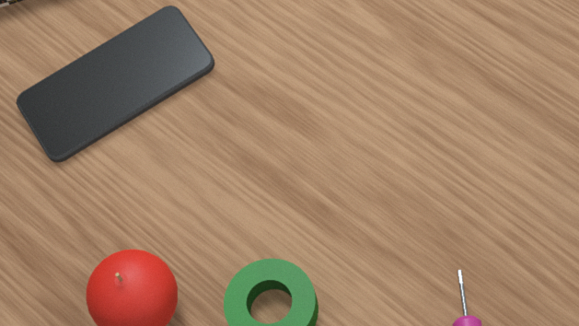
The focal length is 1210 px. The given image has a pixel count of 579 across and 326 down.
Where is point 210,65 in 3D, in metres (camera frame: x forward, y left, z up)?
(0.934, 0.061, 0.075)

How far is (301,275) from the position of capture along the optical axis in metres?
0.83

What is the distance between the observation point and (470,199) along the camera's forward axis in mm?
862

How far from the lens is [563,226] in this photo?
0.84 metres

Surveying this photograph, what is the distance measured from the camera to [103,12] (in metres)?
0.98

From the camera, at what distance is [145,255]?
82.4cm

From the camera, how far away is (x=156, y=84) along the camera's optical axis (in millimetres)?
932

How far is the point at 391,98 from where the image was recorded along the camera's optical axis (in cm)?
90.7

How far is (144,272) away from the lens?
0.81 meters

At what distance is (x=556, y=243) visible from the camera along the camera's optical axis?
0.84 metres
